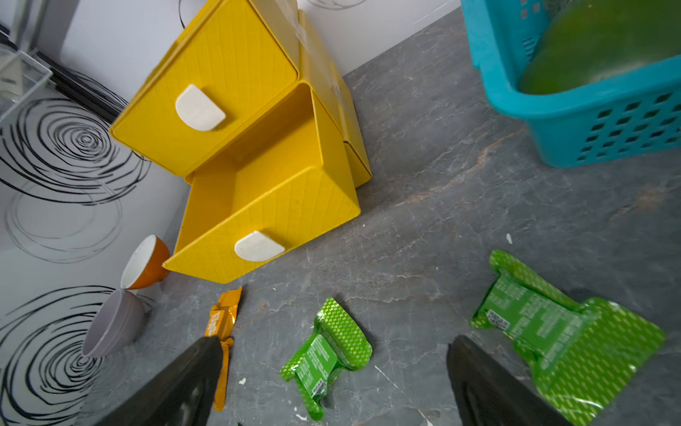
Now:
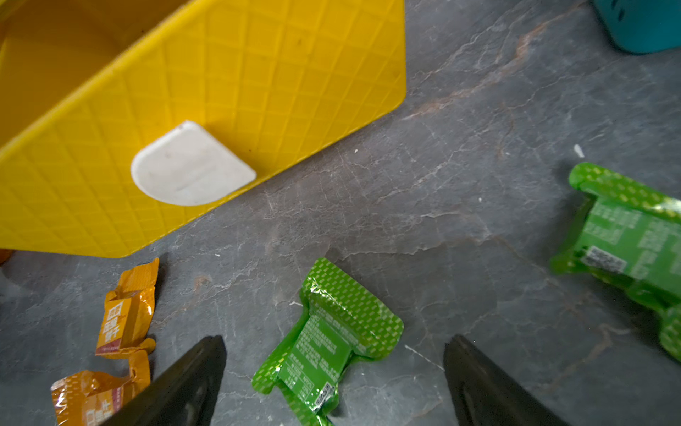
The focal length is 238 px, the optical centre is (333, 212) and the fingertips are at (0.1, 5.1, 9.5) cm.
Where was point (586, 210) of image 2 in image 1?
[493, 283]
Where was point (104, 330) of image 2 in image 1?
[208, 328]
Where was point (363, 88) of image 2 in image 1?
[333, 211]
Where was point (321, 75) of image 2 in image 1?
[309, 209]
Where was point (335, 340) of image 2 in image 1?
[329, 352]
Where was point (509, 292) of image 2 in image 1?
[446, 338]
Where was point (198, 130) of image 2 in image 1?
[259, 233]
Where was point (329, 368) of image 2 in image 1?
[323, 370]
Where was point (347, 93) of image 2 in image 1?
[325, 213]
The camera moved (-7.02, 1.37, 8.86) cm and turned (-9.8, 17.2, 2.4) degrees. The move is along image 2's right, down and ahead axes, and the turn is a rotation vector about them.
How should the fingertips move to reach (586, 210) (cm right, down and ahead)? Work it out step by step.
Match in image 1: (493, 283)
Lens distortion: small
Corrected for the turn = (493, 283) rotated by (9.8, -17.2, -2.4) degrees = (403, 230)
Parallax in x = 403 - 586 = -183 px
Pixels from centre = 403 - 333 = 70 px
Depth = (focal length * move right - pixels from centre * move ahead) / parallax = (238 * (-7.02) - 70 * 8.86) / (-183) = (-1670.76 - 620.2) / (-183) = -2290.96 / (-183) = 12.5 cm
Right of the camera = (x - centre x) * depth / focal length = (586 - 333) * 12.5 / 238 = 13.3 cm
Down from the camera = (y - centre y) * depth / focal length = (210 - 212) * 12.5 / 238 = -0.1 cm
From the fingertips = (right, down, depth) - fingertips = (13.3, -0.1, 12.5) - (0.1, 5.1, 9.5) = (13.2, -5.2, 3.0) cm
Is that point where the fingertips would close? no
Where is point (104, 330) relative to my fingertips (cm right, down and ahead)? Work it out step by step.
Match in image 1: (208, 328)
Lens distortion: small, but non-square pixels can throw off triangulation
Depth ≈ 20.7 cm
Right of the camera ≈ -20.0 cm
Down from the camera ≈ 9.6 cm
From the fingertips = (right, down, depth) - fingertips = (-20.0, 9.6, 20.7) - (0.1, 5.1, 9.5) = (-20.1, 4.5, 11.2) cm
Is that point where the fingertips would close? no
